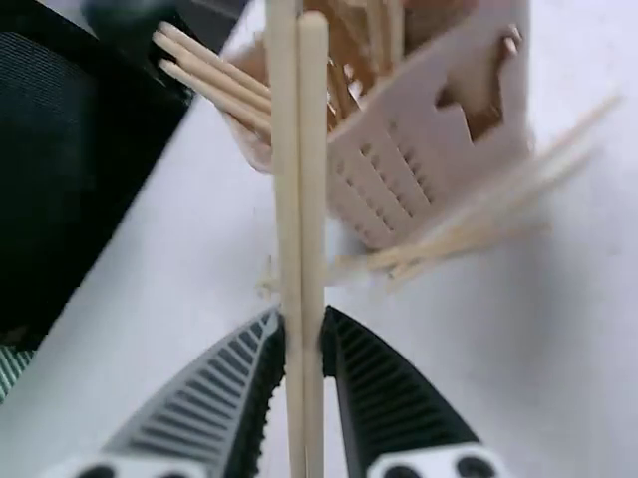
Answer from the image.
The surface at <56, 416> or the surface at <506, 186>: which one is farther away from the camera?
surface at <56, 416>
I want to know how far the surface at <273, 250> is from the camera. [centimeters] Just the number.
37.4
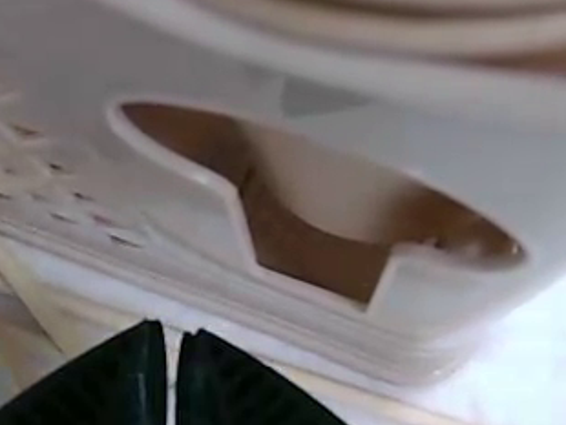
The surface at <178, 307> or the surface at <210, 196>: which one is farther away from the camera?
surface at <178, 307>
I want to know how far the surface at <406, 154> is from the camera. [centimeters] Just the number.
7.9
